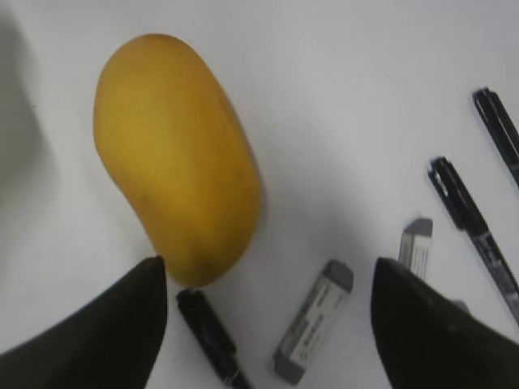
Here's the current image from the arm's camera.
Q: What is the maximum extent of the mango in centimeters?
A: My estimate is 11.3 cm.
Q: Confirm or deny: the mango is wider than 3.7 cm.
A: yes
Q: How much distance separates the camera from the black pen at (x=219, y=348) in centimeters?
A: I'd estimate 21.2 cm.
Q: So how far away from us is the mango in this picture in centimeters?
A: Close to 17.4 cm.
